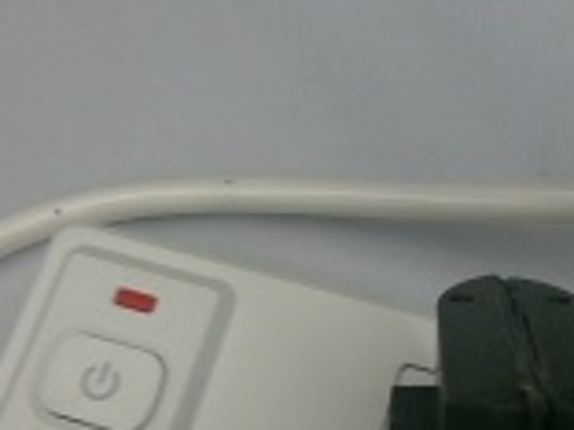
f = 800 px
- farther of the power strip at (263, 409) and the spot at (248, 45): the spot at (248, 45)
- nearest pick (the spot at (193, 174), the spot at (347, 328)): the spot at (347, 328)
- the power button at (97, 384) z-depth: 0.128 m
- camera range to the spot at (564, 200): 0.137 m
- camera range to the spot at (156, 137): 0.174 m
